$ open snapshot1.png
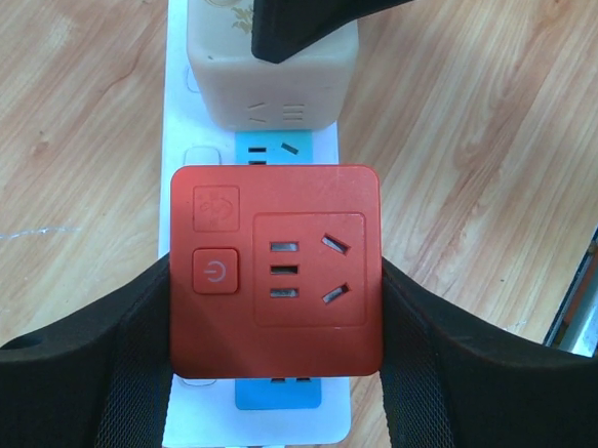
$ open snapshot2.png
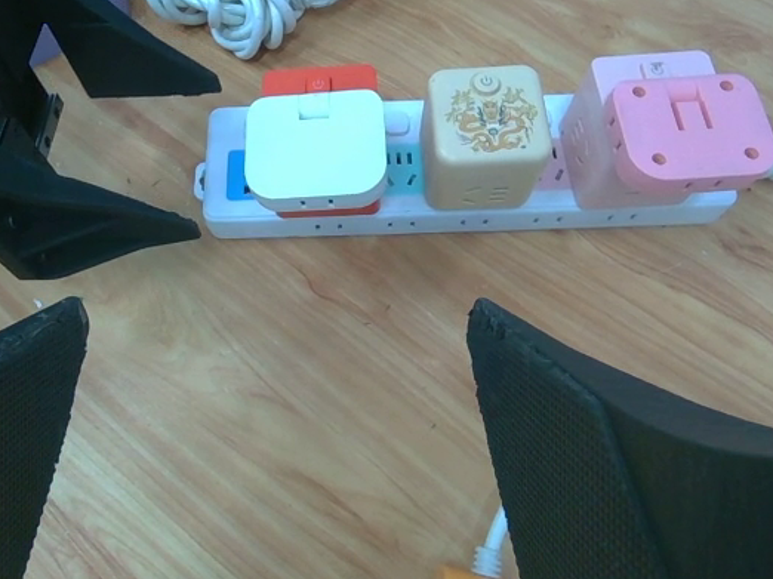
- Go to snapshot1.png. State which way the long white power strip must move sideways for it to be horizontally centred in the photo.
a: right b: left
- a: right
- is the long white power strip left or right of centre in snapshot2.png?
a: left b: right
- a: left
